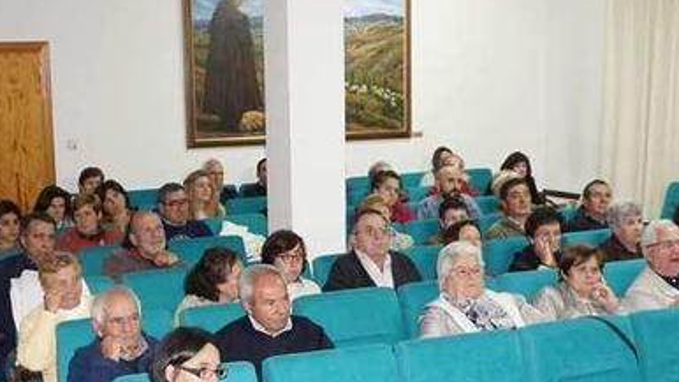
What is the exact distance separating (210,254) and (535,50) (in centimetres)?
778

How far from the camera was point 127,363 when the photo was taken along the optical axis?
3.87 meters

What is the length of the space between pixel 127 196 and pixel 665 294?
15.3 feet

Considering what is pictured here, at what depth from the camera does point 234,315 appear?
455cm

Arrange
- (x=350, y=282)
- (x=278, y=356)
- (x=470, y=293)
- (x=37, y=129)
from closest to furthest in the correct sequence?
(x=278, y=356), (x=470, y=293), (x=350, y=282), (x=37, y=129)

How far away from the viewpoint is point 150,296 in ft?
18.2

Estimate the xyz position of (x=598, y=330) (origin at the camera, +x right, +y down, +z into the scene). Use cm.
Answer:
(99, 53, 419)

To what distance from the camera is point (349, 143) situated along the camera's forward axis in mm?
10894

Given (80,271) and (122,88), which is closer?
(80,271)

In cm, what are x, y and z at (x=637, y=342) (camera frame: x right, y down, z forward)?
(115, 59, 426)

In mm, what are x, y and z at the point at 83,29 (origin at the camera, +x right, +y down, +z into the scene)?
(-2301, -1447, 9797)

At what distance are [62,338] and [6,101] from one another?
5.83m

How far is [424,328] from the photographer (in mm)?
4500

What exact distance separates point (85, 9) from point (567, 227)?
15.7ft

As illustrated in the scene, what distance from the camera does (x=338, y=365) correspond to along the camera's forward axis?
12.0ft

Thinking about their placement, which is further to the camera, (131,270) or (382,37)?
(382,37)

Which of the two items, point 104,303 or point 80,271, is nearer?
point 104,303

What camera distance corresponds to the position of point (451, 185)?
852 centimetres

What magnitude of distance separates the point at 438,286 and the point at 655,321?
106 centimetres

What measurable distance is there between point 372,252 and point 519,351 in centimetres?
170

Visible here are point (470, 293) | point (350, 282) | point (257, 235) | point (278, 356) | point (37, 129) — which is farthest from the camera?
point (37, 129)

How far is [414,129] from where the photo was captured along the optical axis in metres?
11.3

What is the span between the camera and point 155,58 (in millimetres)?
10090
